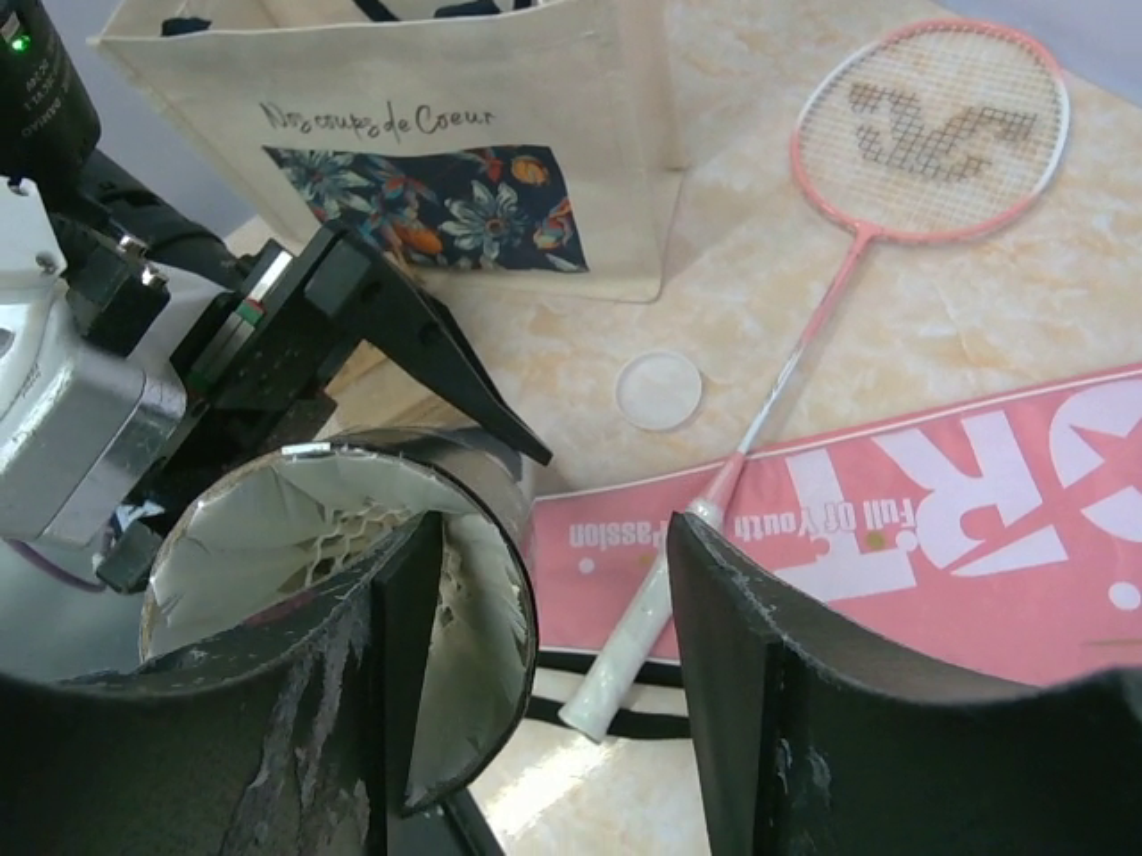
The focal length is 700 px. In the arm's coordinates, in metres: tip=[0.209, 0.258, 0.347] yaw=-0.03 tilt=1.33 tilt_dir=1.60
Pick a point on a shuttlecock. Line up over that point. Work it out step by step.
Shuttlecock: at (357, 530)
Going straight down, the gripper lands at: (667, 689)
Error right in the picture ≈ -0.030 m
Error up in the picture ≈ -0.008 m (measured in the arm's xy plane; from this camera angle, the point appears above the landing spot)
Picture right, in the arm's axes = (cos(yaw), sin(yaw)) = (cos(-0.03), sin(-0.03)) = (1.000, -0.030)
Picture up, in the arm's axes = (-sin(yaw), cos(yaw)) = (0.030, 1.000)
Move = error right × picture right + error up × picture up = -0.030 × (1.000, -0.030) + (-0.008) × (0.030, 1.000) = (-0.030, -0.007) m
Goal = tip + move = (0.209, 0.258) + (-0.030, -0.007) = (0.179, 0.251) m
Distance to move = √((-0.030)² + (-0.007)²) = 0.031 m
Lined up before moving (within 0.02 m)? 0.031 ≥ 0.02, so no
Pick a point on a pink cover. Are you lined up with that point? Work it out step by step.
Pink cover: at (930, 518)
Going straight down, the gripper lands at: (667, 689)
Error right in the picture ≈ 0.172 m
Error up in the picture ≈ 0.097 m
Picture right, in the arm's axes = (cos(yaw), sin(yaw)) = (cos(-0.03), sin(-0.03)) = (1.000, -0.030)
Picture up, in the arm's axes = (-sin(yaw), cos(yaw)) = (0.030, 1.000)
Move = error right × picture right + error up × picture up = 0.172 × (1.000, -0.030) + 0.097 × (0.030, 1.000) = (0.175, 0.092) m
Goal = tip + move = (0.209, 0.258) + (0.175, 0.092) = (0.384, 0.350) m
Distance to move = √(0.175² + 0.092²) = 0.198 m
Lined up (within 0.02 m)? 0.198 ≥ 0.02, so no
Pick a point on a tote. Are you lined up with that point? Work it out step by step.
Tote: at (446, 163)
Going straight down, the gripper lands at: (667, 689)
Error right in the picture ≈ -0.120 m
Error up in the picture ≈ 0.328 m
Picture right, in the arm's axes = (cos(yaw), sin(yaw)) = (cos(-0.03), sin(-0.03)) = (1.000, -0.030)
Picture up, in the arm's axes = (-sin(yaw), cos(yaw)) = (0.030, 1.000)
Move = error right × picture right + error up × picture up = -0.120 × (1.000, -0.030) + 0.328 × (0.030, 1.000) = (-0.110, 0.332) m
Goal = tip + move = (0.209, 0.258) + (-0.110, 0.332) = (0.099, 0.590) m
Distance to move = √((-0.110)² + 0.332²) = 0.350 m
Lined up (within 0.02 m)? 0.350 ≥ 0.02, so no
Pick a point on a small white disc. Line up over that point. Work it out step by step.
Small white disc: at (659, 389)
Going straight down, the gripper lands at: (667, 689)
Error right in the picture ≈ 0.007 m
Error up in the picture ≈ 0.215 m
Picture right, in the arm's axes = (cos(yaw), sin(yaw)) = (cos(-0.03), sin(-0.03)) = (1.000, -0.030)
Picture up, in the arm's axes = (-sin(yaw), cos(yaw)) = (0.030, 1.000)
Move = error right × picture right + error up × picture up = 0.007 × (1.000, -0.030) + 0.215 × (0.030, 1.000) = (0.013, 0.215) m
Goal = tip + move = (0.209, 0.258) + (0.013, 0.215) = (0.222, 0.473) m
Distance to move = √(0.013² + 0.215²) = 0.215 m
Lined up before moving (within 0.02 m)? 0.215 ≥ 0.02, so no
